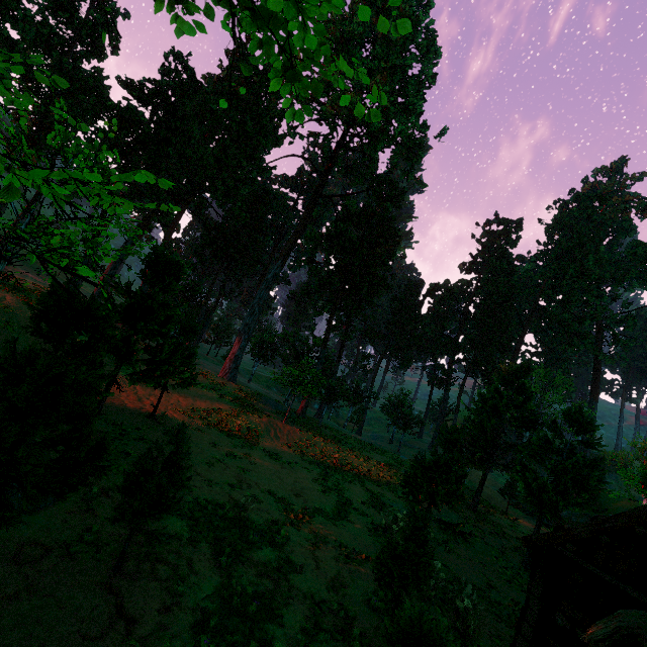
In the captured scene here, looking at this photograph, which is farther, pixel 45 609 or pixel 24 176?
pixel 45 609

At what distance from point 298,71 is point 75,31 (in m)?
43.5

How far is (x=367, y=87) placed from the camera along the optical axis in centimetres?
3150

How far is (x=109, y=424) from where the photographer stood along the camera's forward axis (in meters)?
15.7

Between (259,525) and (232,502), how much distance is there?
1.62 meters

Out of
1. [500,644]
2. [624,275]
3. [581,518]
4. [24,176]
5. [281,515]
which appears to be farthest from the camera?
[624,275]

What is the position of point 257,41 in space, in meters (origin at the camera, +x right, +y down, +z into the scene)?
(-1.17, -4.96, 5.70)

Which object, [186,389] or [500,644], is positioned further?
[186,389]

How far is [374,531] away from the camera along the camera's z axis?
15461 mm

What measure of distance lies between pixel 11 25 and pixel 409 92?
34165 mm

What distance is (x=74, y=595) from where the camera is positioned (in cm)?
693

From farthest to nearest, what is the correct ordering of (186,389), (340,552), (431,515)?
(186,389) > (340,552) > (431,515)

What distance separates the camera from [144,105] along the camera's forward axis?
27.8m

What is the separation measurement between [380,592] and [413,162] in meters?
38.6

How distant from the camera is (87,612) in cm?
671

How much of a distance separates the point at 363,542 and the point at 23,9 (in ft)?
145

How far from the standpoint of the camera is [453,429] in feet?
48.4

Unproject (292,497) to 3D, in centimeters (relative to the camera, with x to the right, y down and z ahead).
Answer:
(-151, 853, 1582)

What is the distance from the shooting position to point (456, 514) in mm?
20469

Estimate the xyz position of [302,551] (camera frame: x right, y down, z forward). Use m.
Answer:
(-0.76, 8.32, 11.81)

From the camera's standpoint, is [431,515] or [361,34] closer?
[431,515]

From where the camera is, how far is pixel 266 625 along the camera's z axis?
8.05 metres

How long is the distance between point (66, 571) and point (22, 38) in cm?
3877
